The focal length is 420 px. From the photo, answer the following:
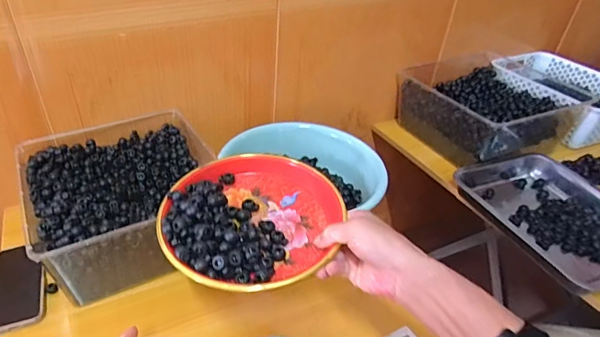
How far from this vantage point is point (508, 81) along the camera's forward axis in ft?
3.381

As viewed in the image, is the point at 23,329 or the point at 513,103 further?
the point at 513,103

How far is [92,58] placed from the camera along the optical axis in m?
0.645

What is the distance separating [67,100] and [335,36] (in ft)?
1.706

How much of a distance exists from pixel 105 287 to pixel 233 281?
0.284 metres

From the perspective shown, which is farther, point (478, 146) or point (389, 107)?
point (389, 107)

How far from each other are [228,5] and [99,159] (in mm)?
345

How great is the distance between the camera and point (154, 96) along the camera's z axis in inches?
28.94

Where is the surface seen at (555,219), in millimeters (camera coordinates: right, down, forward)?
(445, 92, 799)

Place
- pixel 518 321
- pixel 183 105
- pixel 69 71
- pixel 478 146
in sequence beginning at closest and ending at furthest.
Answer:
pixel 518 321
pixel 69 71
pixel 183 105
pixel 478 146

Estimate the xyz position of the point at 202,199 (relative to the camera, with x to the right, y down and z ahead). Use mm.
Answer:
(-121, 38, 498)

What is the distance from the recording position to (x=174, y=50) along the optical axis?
0.708 meters

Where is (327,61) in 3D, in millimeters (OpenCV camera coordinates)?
(52, -219, 878)

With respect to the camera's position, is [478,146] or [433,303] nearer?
[433,303]

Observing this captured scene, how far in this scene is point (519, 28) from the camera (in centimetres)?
120.8

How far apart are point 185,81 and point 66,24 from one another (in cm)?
21.6

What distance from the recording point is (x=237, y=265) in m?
0.439

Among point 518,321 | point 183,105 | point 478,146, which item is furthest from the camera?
point 478,146

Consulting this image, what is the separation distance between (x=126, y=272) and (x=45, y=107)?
1.025 ft

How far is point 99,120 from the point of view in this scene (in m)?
0.707

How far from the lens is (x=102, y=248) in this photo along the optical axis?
53.2 cm

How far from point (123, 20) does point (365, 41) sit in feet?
1.594

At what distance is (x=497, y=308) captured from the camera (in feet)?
1.291
